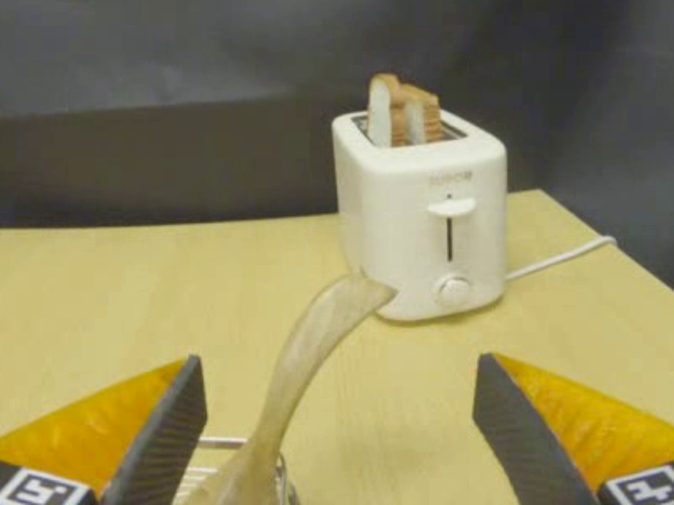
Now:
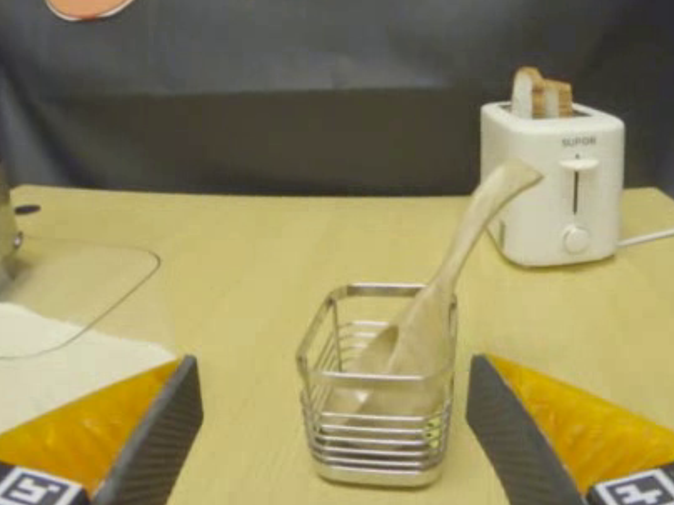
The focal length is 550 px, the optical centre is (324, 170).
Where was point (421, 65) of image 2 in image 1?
[259, 72]
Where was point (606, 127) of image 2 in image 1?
[483, 156]
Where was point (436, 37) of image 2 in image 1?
[274, 36]
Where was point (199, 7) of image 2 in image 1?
[8, 14]
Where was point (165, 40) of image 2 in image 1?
out of view
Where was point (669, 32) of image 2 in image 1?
[554, 20]
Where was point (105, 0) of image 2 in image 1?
out of view
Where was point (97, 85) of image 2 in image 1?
out of view
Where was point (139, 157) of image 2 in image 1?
out of view
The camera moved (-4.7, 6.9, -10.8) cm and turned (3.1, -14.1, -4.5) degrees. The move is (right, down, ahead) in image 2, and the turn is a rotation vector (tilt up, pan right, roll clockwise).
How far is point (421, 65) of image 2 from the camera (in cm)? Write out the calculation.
Same point in image 1: (259, 72)
Lens distortion: too large to triangulate
Depth: about 75.3 cm
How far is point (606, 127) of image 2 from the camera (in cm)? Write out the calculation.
Same point in image 1: (483, 156)
Lens distortion: too large to triangulate
Depth: about 49.4 cm
